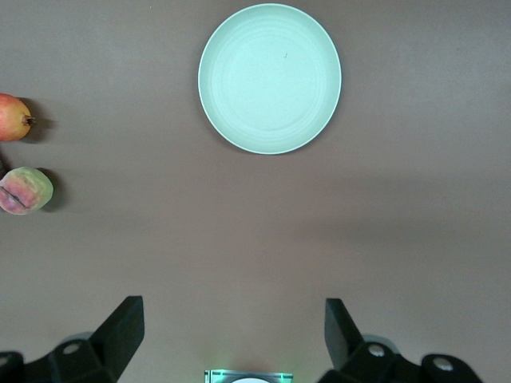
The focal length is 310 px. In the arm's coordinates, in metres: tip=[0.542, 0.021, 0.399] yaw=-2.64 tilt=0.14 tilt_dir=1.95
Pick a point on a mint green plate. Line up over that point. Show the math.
Mint green plate: pixel (270, 76)
Spot straight below the gripper: (253, 170)
Gap right in the image ≈ 0.029 m
Gap up in the image ≈ 0.157 m
Image right, in the arm's axes = (cos(yaw), sin(yaw)) = (cos(-2.64), sin(-2.64)) = (-0.877, -0.481)
Image up, in the arm's axes = (-sin(yaw), cos(yaw)) = (0.481, -0.877)
Move = gap right × image right + gap up × image up = 0.029 × (-0.877, -0.481) + 0.157 × (0.481, -0.877) = (0.050, -0.152) m
Target = tip + move = (0.542, 0.021) + (0.050, -0.152) = (0.592, -0.131) m
Length of the move = √(0.050² + (-0.152)²) = 0.160 m
Lined up before moving (within 0.02 m)? 0.160 ≥ 0.02, so no
